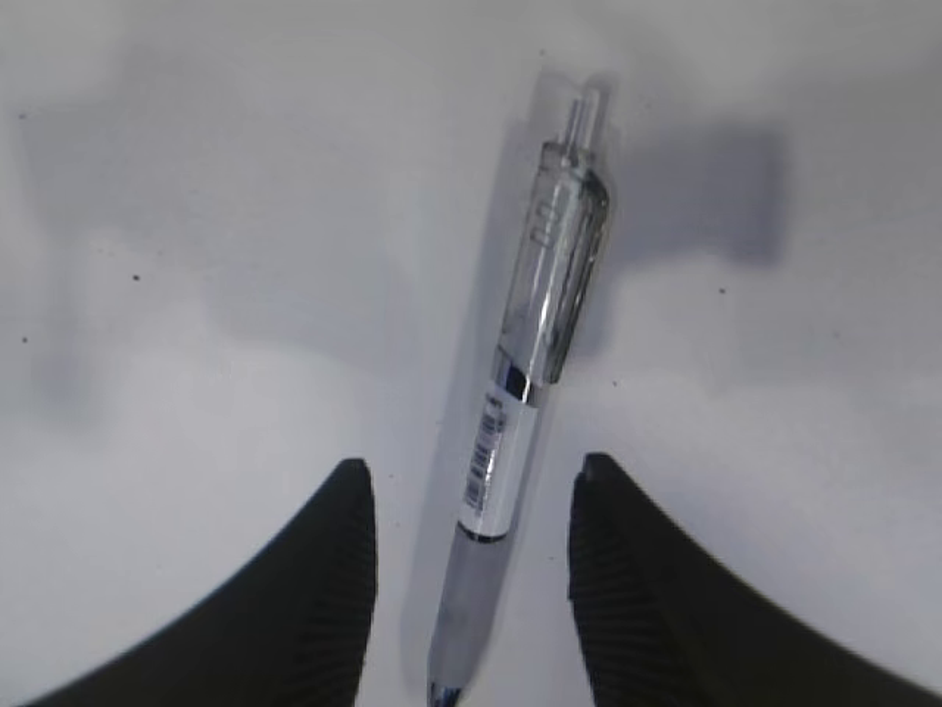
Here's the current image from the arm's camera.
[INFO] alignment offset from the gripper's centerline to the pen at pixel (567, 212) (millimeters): right 20 / up 35
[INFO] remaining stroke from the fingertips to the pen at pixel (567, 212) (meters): 0.037
